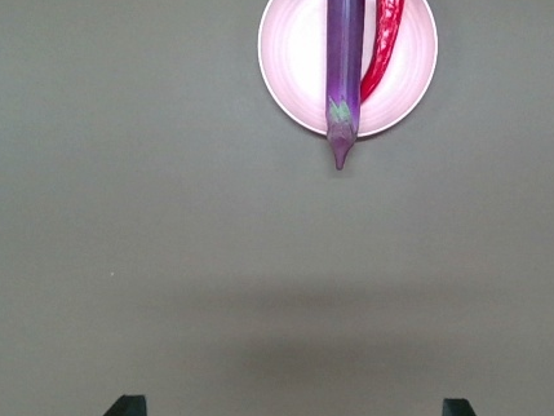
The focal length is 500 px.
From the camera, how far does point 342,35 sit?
50.9cm

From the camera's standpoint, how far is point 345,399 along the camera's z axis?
1.965 ft

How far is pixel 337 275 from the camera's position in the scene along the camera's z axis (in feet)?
1.94

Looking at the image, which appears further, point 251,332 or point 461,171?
point 251,332

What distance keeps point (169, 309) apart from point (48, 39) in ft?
1.13

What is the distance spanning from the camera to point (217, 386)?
61.5 centimetres

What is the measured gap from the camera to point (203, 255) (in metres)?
0.61

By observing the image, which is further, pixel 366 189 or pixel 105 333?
pixel 105 333

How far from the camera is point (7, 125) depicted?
24.41 inches

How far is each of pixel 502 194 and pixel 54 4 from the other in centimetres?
56.3

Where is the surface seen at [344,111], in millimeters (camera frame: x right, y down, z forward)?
(70, -99, 516)

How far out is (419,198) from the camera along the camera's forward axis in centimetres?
57.4

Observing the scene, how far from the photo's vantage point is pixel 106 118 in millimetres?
607

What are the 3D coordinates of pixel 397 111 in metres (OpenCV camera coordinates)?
(0.136, -0.108, 0.556)

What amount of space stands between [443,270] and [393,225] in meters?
0.08

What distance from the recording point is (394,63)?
0.56 metres

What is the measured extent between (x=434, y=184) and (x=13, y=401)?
0.58 meters

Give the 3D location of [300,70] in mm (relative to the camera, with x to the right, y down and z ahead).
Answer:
(27, -156, 570)

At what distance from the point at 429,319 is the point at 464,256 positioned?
86 mm

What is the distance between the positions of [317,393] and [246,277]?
167 millimetres
